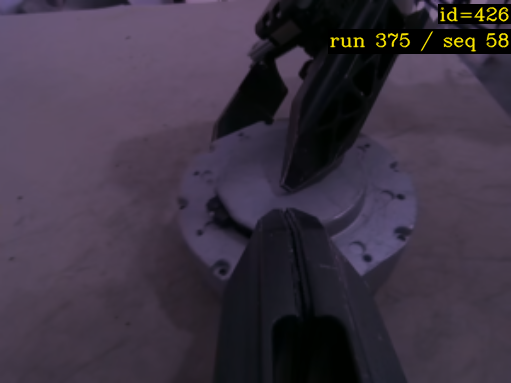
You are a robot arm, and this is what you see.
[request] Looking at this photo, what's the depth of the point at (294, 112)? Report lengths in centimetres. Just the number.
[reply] 11.5
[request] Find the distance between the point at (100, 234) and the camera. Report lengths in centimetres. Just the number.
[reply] 15.5
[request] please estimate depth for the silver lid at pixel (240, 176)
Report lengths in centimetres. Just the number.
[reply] 12.8
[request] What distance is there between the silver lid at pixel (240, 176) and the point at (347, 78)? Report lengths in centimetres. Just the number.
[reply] 5.5
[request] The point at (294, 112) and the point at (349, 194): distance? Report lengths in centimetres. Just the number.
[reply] 3.6
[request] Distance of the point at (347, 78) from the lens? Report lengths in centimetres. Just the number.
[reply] 11.0
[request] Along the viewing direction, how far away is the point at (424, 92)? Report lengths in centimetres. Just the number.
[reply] 23.2
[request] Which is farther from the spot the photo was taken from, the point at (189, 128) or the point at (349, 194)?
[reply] point at (189, 128)
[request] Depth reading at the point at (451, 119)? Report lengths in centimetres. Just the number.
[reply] 20.5
